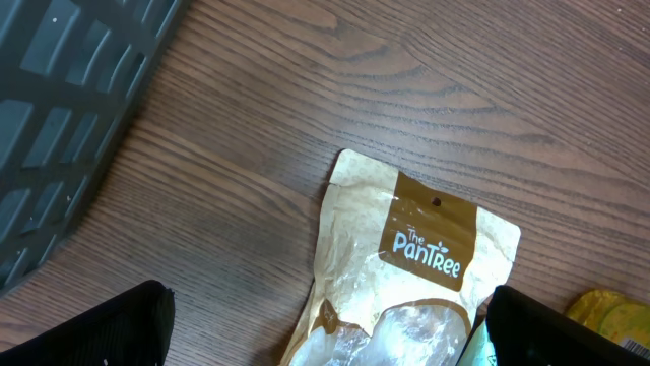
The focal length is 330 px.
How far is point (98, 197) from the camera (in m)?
0.22
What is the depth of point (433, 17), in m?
0.23
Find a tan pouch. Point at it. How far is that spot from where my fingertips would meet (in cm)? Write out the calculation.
Where the fingertips would meet: at (322, 301), depth ≈ 9.5 cm
Tan pouch: at (416, 250), depth ≈ 21.6 cm
Ahead = object depth - fingertip depth = 21.6 - 9.5 = 12.1 cm
Right of the fingertips ≈ 6.1 cm
Down from the fingertips ≈ 1.0 cm
Straight-line distance = √(ahead² + right² + down²) = √(12.1² + 6.1² + 1.0²) = 13.6 cm
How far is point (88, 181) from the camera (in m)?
0.20
